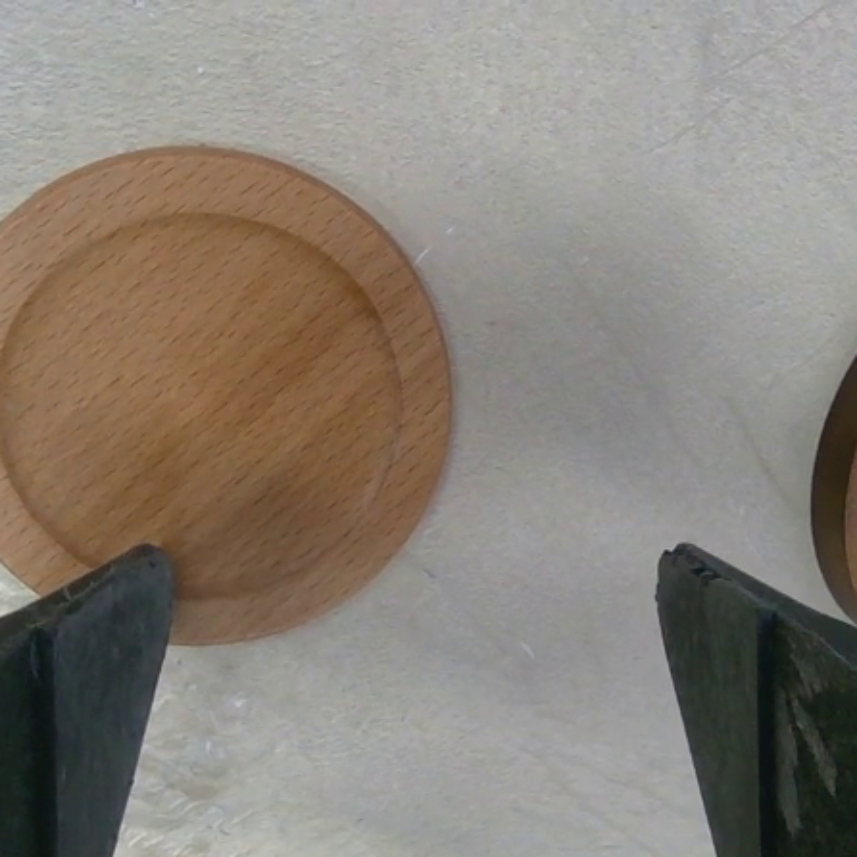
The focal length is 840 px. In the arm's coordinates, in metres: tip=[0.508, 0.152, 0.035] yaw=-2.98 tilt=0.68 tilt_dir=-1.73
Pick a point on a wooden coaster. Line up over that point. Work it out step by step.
Wooden coaster: at (193, 369)
Where the gripper would land: (388, 527)
Error right in the image ≈ -0.036 m
Error up in the image ≈ 0.033 m
Image right, in the arm's axes = (cos(yaw), sin(yaw)) = (cos(-2.98), sin(-2.98)) = (-0.987, -0.161)
Image up, in the arm's axes = (-sin(yaw), cos(yaw)) = (0.161, -0.987)
Move = error right × image right + error up × image up = -0.036 × (-0.987, -0.161) + 0.033 × (0.161, -0.987) = (0.041, -0.027) m
Target = tip + move = (0.508, 0.152) + (0.041, -0.027) = (0.549, 0.125) m
Distance to move = √(0.041² + (-0.027)²) = 0.049 m
Lined up already (within 0.02 m)? 0.049 ≥ 0.02, so no
